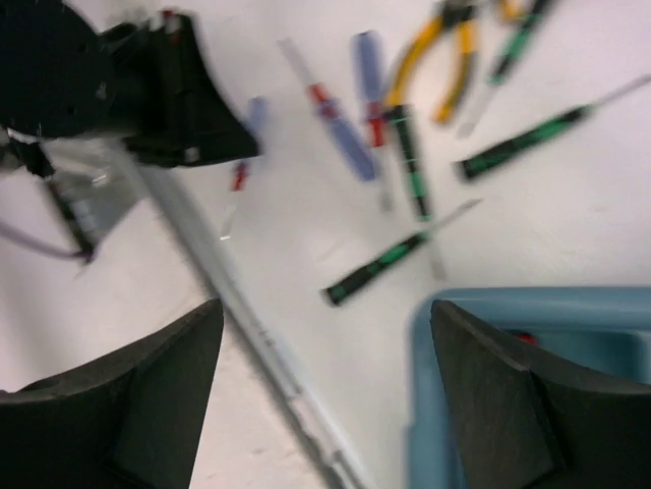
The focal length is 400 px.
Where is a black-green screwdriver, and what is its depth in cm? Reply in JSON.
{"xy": [381, 267], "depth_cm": 32.9}
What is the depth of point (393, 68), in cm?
34.5
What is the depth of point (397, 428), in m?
0.32
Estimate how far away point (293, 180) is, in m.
0.37
